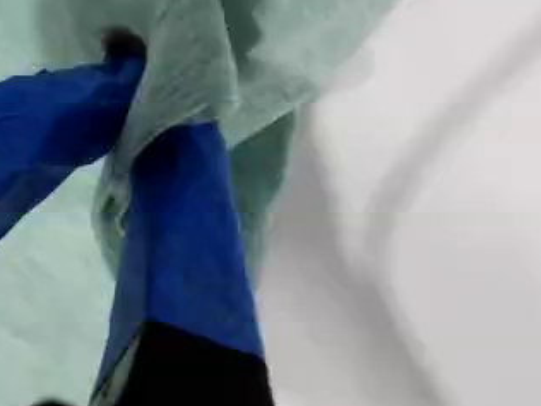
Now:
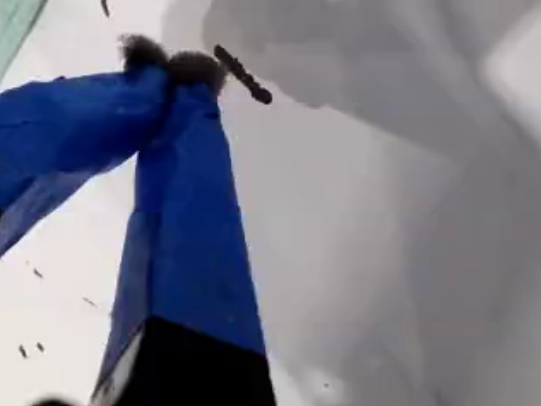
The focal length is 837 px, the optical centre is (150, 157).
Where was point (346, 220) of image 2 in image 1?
out of view
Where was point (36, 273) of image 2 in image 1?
out of view
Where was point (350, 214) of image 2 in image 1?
out of view
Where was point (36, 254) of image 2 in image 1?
out of view
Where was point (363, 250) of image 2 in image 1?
out of view
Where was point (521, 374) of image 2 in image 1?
out of view
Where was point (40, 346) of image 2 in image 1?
out of view
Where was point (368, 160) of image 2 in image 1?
out of view
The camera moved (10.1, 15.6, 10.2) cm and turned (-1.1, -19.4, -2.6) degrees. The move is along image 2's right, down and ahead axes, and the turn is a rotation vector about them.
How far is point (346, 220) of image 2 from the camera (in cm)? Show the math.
Match in image 1: out of view, so can't triangulate
Depth ≈ 18.5 cm
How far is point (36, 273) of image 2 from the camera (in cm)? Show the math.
Match in image 1: out of view, so can't triangulate
Depth ≈ 27.0 cm
